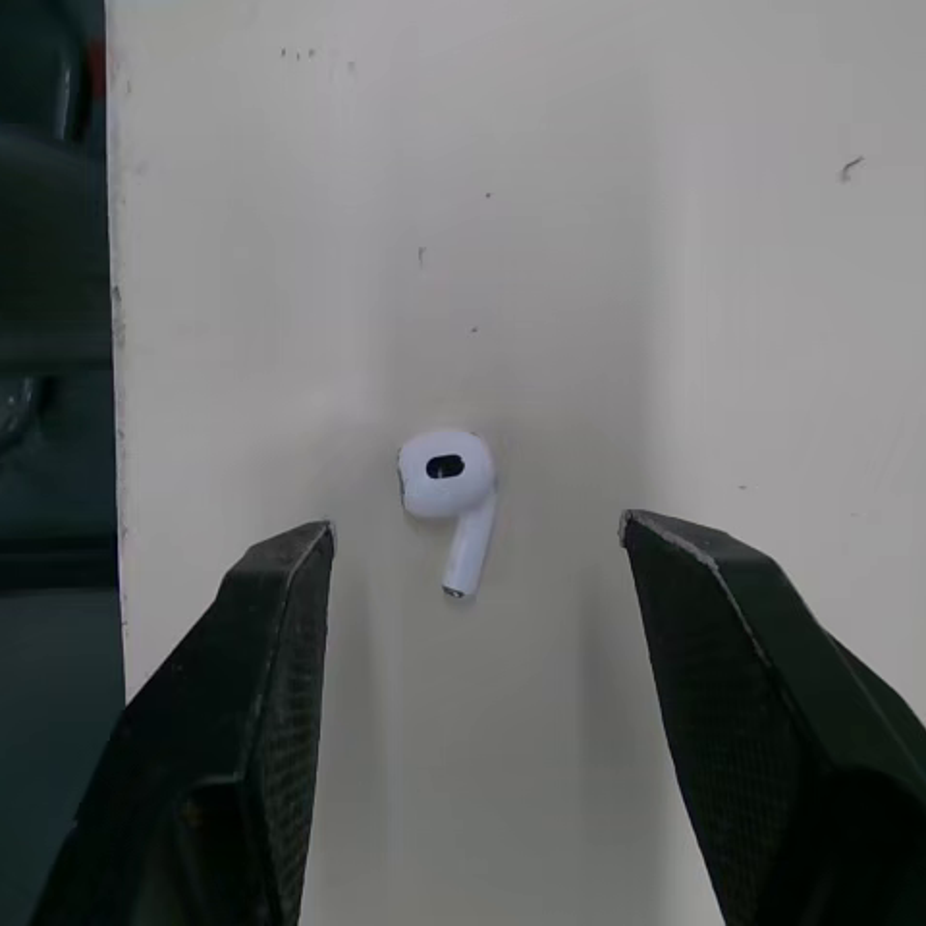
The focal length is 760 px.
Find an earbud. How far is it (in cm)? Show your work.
Pixel: (446, 467)
Opposite edges: (442, 431), (461, 597)
Size in the image = sqrt((461 - 442)**2 + (597 - 431)**2) = 167 px
Physical size ~ 3.1 cm
Depth = focal length * physical size / size in the image = 760 * 3.1 / 167 = 14.1 cm
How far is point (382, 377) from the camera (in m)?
0.133
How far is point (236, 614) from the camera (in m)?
0.075
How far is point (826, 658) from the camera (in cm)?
6.5
